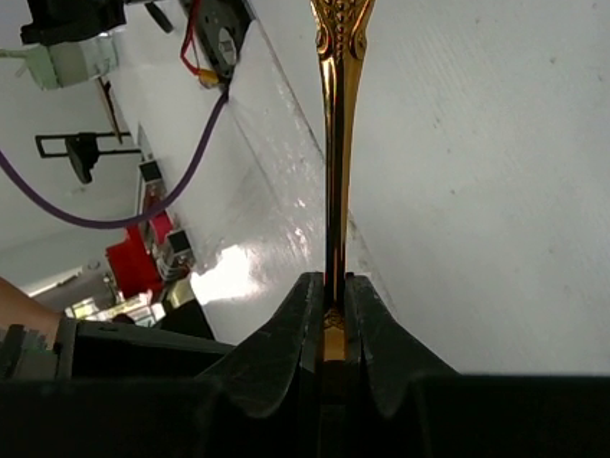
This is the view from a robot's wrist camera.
**Question:** How far from the camera would you say the point at (383, 140) is, in millimetres?
**Answer:** 312 millimetres

**Question:** Determine whether the point at (504, 422) is positioned at a distance of less than 50 millimetres from the camera. (yes/no)
**Answer:** Yes

**Question:** Relative to the camera, is the point at (312, 120) nearer than the point at (458, 231)? (yes/no)
**Answer:** No

**Question:** Is the point at (448, 108) nearer the camera than the point at (410, 200) is? (yes/no)
**Answer:** Yes

**Question:** the depth at the point at (423, 151), in millimetres?
**Answer:** 283 millimetres

**Question:** For the log: distance between the point at (458, 231) and the point at (423, 151), in millimetres?
**Answer:** 43 millimetres

